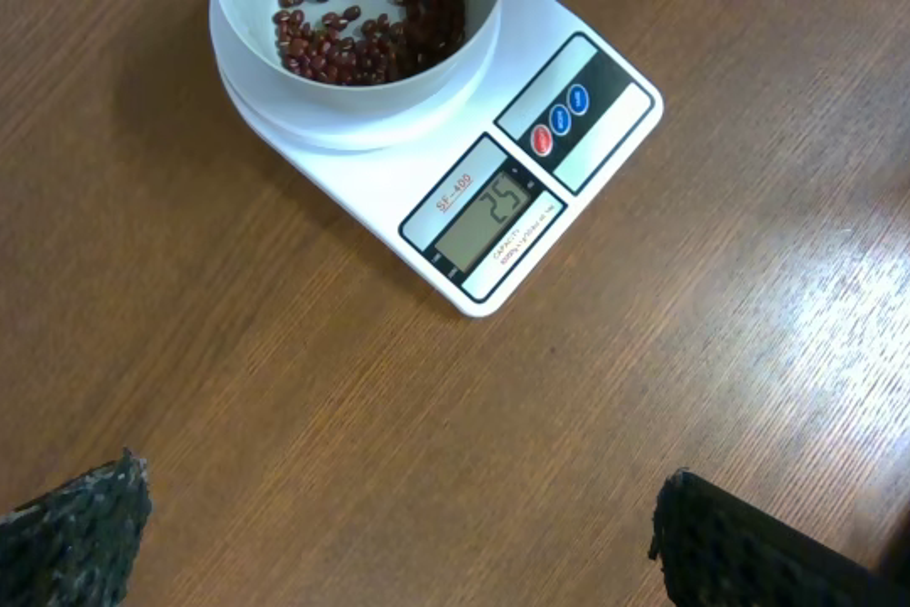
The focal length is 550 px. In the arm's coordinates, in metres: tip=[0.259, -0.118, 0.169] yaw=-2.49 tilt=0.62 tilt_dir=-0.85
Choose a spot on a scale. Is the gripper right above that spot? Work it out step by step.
Scale: pixel (374, 177)
Spot straight below the gripper: (427, 432)
Gap right in the image ≈ -0.025 m
Gap up in the image ≈ 0.125 m
Image right, in the arm's axes = (cos(yaw), sin(yaw)) = (cos(-2.49), sin(-2.49)) = (-0.795, -0.606)
Image up, in the arm's axes = (-sin(yaw), cos(yaw)) = (0.606, -0.795)
Move = gap right × image right + gap up × image up = -0.025 × (-0.795, -0.606) + 0.125 × (0.606, -0.795) = (0.096, -0.084) m
New position = tip + move = (0.259, -0.118) + (0.096, -0.084) = (0.355, -0.202) m
Distance to move = √(0.096² + (-0.084)²) = 0.128 m
Lined up (within 0.02 m)? 0.128 ≥ 0.02, so no
